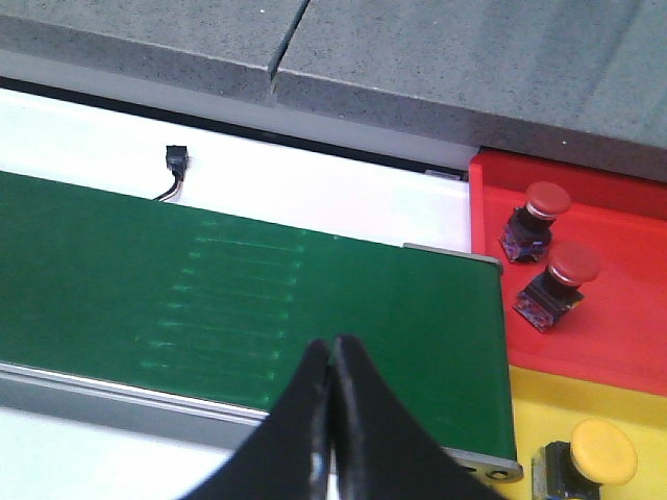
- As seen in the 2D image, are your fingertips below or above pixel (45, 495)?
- Above.
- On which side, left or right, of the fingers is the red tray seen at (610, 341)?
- Right.
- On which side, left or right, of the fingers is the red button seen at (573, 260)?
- Right.
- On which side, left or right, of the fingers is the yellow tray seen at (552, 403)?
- Right.
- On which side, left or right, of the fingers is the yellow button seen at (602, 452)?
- Right.
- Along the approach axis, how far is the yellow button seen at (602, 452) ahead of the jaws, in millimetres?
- Around 139 millimetres.
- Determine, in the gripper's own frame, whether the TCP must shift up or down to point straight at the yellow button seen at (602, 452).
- Down.
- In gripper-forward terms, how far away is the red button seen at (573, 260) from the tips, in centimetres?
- Around 26.4 centimetres.
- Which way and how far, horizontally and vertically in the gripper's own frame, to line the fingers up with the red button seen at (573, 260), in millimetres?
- 180 millimetres right, then 83 millimetres down.
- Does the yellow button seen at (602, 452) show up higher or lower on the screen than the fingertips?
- Lower.
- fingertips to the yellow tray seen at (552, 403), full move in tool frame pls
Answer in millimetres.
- 164 millimetres right, then 183 millimetres down, then 226 millimetres forward.
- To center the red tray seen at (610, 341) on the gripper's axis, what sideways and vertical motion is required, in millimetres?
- 231 millimetres right, then 164 millimetres down.
